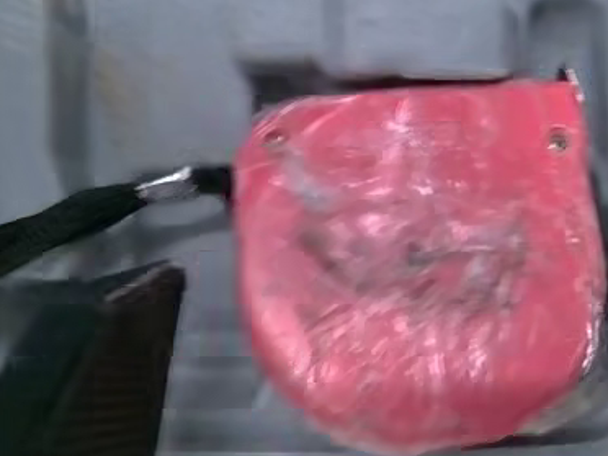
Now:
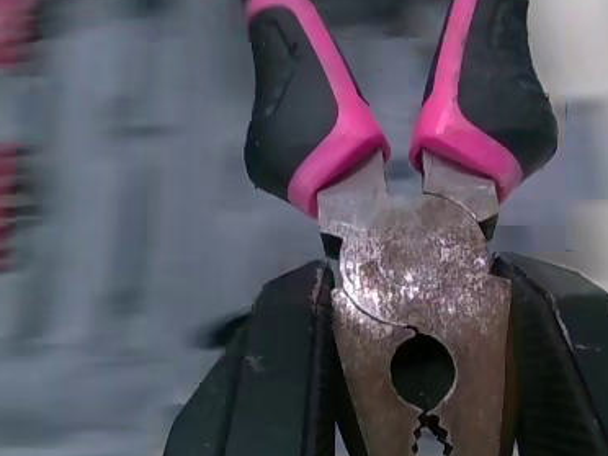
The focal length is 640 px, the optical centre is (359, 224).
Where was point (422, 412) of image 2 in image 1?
moved
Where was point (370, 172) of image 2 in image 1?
moved
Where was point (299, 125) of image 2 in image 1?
moved
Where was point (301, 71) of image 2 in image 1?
moved
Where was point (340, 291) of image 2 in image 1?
moved
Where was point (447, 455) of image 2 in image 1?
moved
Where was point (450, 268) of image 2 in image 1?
moved
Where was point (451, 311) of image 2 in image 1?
moved
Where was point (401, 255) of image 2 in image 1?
moved
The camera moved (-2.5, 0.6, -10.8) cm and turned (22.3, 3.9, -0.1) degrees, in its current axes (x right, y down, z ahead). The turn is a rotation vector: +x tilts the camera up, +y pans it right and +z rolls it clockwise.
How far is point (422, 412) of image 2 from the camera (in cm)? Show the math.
In image 1: it moved, so can't triangulate
Depth ~ 8.1 cm
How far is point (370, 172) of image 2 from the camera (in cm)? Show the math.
In image 1: it moved, so can't triangulate
Depth ~ 9.1 cm
